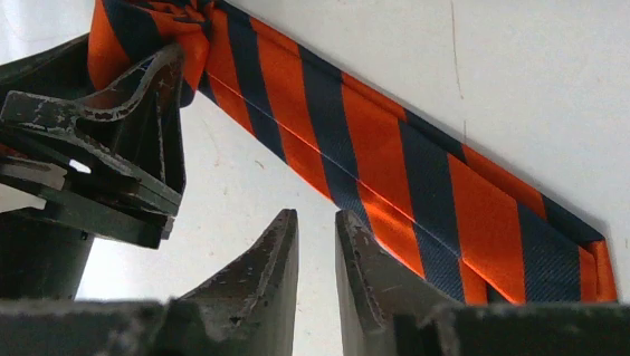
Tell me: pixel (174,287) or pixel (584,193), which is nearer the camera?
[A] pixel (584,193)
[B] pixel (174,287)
A
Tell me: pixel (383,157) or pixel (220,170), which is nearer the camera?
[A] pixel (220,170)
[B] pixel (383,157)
B
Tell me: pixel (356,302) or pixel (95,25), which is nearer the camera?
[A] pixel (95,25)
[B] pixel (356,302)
B
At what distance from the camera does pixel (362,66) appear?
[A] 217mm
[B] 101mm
A
